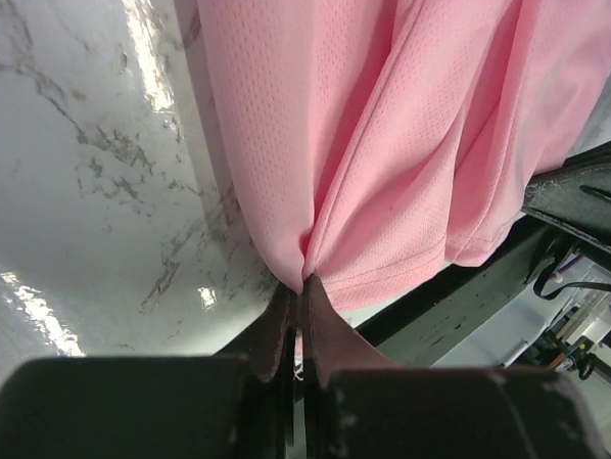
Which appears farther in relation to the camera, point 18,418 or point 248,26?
point 248,26

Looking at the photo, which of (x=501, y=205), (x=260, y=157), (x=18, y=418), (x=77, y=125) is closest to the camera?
(x=18, y=418)

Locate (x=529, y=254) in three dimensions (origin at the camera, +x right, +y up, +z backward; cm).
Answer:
(20.0, -2.2, -35.5)

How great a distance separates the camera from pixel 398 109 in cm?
11.4

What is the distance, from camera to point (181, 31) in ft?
0.250

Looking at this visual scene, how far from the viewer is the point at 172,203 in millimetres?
98

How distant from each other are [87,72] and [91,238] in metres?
0.037

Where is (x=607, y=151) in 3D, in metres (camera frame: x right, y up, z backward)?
(0.156, 0.040, -0.205)

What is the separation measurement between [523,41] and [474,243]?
80mm

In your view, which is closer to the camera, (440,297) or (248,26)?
(248,26)

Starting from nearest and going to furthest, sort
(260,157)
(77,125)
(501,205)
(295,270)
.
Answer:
(77,125), (260,157), (295,270), (501,205)

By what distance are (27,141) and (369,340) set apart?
8.42 inches

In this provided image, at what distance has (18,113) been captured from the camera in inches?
2.68

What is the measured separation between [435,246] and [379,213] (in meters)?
0.040

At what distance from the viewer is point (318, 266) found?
13.5 centimetres

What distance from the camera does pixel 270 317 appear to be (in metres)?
0.101

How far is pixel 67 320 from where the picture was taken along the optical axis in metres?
0.099

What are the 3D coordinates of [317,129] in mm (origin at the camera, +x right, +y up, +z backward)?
(3, 27, -107)

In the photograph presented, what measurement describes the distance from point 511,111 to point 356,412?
0.142 meters

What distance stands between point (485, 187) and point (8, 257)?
5.93 inches

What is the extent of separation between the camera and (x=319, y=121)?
0.349ft

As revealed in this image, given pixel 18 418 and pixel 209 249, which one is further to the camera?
pixel 209 249

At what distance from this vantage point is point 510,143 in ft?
0.496
